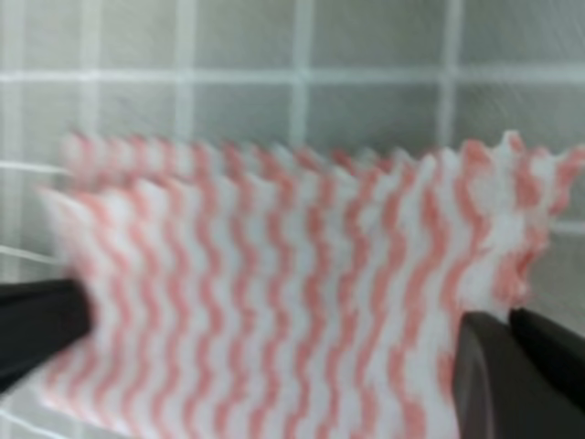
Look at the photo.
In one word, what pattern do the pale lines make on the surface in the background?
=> Grid
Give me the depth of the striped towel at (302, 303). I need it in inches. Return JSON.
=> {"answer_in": 6.6}
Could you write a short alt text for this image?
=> A red and white cloth with wavy stripes lies between the dark fingers of a gripper.
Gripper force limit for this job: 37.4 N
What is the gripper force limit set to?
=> 37.4 N
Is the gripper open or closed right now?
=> The gripper is open, with its dark fingers spread apart at the left and right edges.
